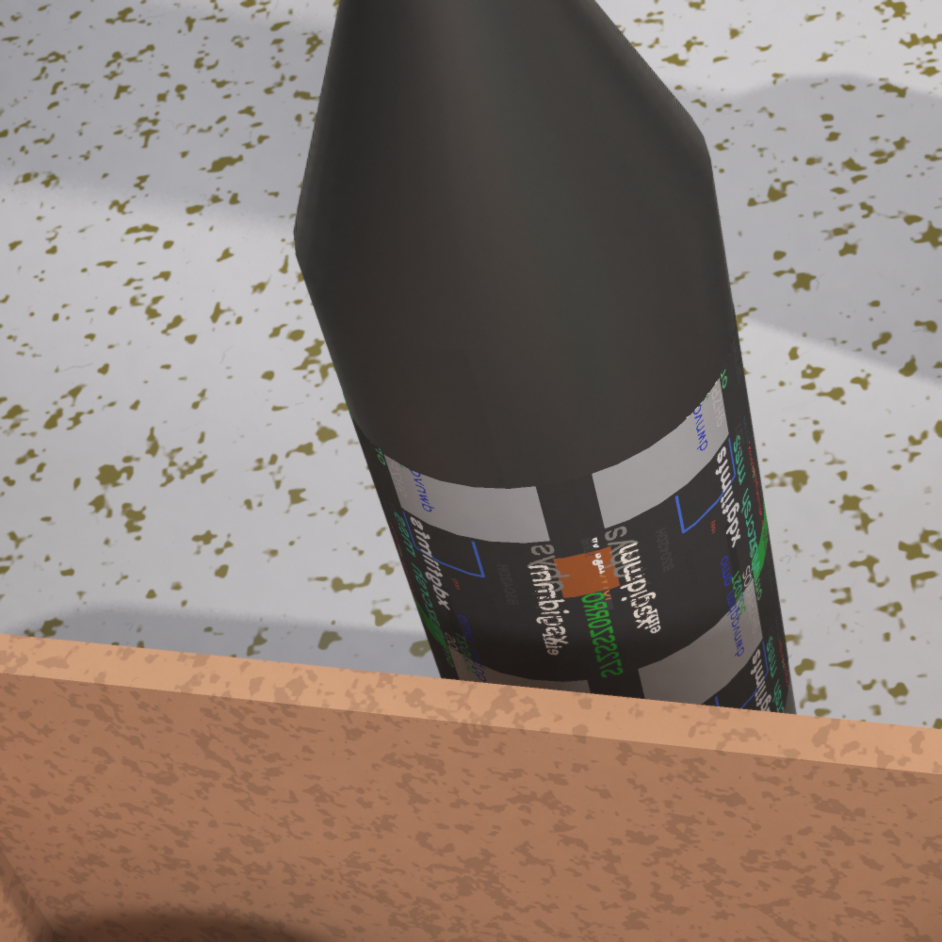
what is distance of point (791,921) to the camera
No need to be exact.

424 mm.

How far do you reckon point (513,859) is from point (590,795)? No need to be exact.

33 mm.

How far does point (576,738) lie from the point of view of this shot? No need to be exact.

396 mm.

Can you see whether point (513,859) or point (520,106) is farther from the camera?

Point (513,859).

